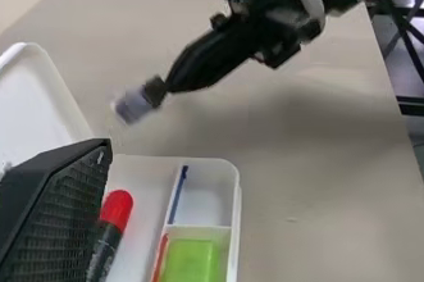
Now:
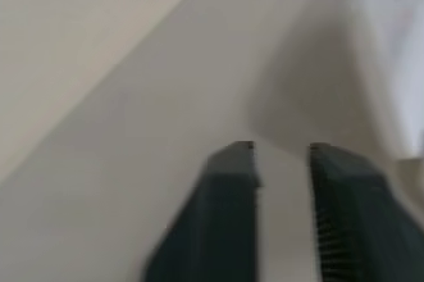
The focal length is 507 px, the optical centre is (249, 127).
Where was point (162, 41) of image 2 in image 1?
out of view
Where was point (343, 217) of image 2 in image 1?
on the gripper
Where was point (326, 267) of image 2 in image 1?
on the gripper
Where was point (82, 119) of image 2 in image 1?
out of view
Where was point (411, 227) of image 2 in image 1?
on the gripper
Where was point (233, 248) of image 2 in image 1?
on the gripper
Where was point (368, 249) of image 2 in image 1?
on the gripper
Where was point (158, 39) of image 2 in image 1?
out of view
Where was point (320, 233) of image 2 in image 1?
on the gripper
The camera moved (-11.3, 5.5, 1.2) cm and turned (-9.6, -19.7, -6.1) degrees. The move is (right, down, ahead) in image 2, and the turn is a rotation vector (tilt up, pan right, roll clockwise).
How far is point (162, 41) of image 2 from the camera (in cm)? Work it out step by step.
Match in image 1: out of view, so can't triangulate
Estimated depth ≈ 31.1 cm
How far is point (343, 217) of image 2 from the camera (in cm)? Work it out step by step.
Match in image 1: it moves with the camera, so can't triangulate
Estimated depth ≈ 7.1 cm
